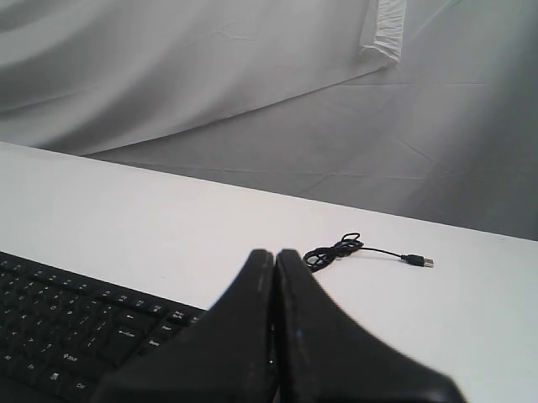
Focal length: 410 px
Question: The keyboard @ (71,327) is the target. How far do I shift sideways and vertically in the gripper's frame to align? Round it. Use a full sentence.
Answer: It's 17 cm left and 17 cm down in the gripper's frame.

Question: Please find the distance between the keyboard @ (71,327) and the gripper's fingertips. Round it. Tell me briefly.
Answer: Around 31 cm, I'd say.

